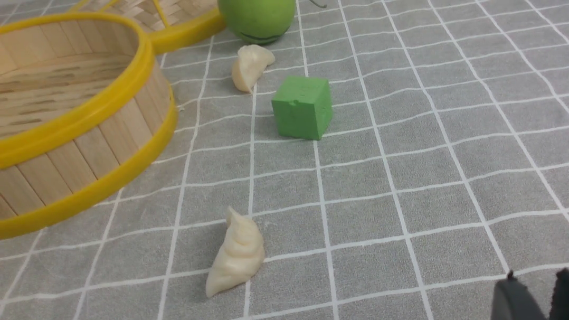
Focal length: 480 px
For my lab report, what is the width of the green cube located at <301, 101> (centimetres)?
About 4.5 cm.
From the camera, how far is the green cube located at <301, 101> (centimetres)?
About 34.6 cm.
